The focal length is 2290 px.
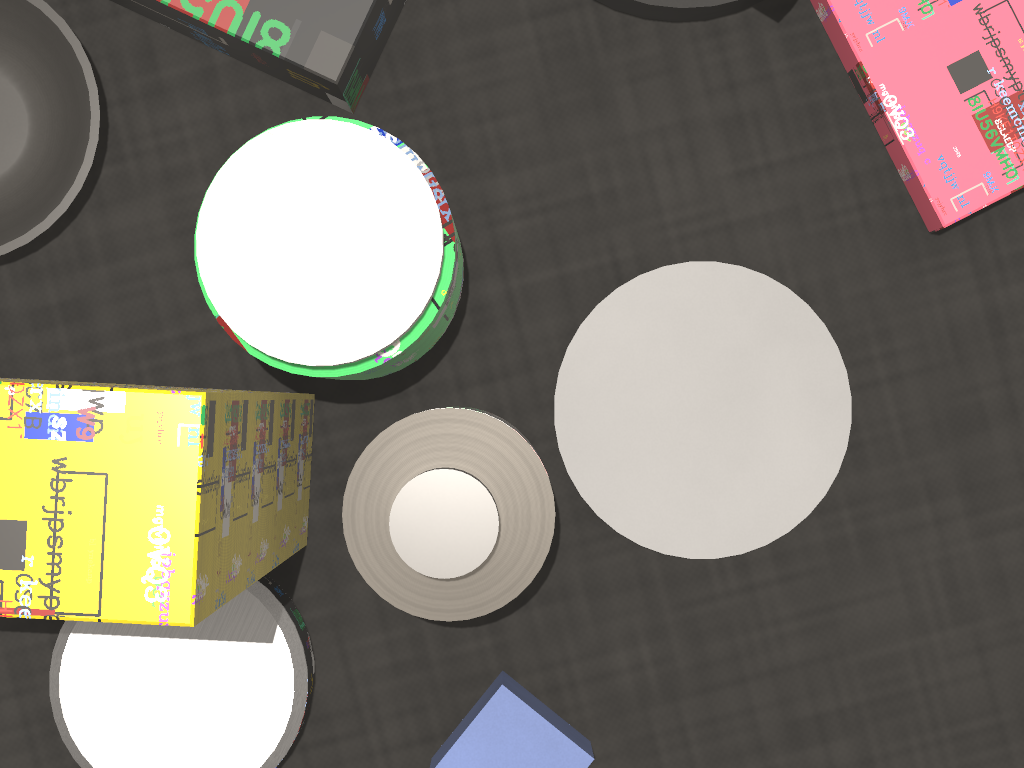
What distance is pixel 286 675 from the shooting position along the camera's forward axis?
749 millimetres

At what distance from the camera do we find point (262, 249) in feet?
2.093

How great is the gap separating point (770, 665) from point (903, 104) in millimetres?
195

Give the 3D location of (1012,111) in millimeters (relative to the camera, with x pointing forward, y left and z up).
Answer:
(758, -166, 90)

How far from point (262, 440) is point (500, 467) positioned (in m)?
0.073

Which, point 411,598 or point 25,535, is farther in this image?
point 411,598

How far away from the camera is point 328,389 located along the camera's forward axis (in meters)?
0.785

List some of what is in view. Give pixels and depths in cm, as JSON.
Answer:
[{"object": "coaster", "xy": [702, 410], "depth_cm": 78.1}, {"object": "can", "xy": [186, 687], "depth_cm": 74.9}]

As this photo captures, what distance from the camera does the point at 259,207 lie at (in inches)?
25.12

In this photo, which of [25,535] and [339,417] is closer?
[25,535]

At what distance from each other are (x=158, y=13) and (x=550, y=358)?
17.4 centimetres

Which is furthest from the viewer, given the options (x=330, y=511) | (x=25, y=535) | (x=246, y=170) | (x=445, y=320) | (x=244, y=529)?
(x=330, y=511)

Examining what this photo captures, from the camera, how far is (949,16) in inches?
29.87

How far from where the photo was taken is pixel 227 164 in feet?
2.097

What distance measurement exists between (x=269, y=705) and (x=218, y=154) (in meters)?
0.188

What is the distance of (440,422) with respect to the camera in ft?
2.190

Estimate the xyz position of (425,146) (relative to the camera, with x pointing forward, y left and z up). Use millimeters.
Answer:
(785, 30, 81)

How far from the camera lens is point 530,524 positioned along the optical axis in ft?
2.171
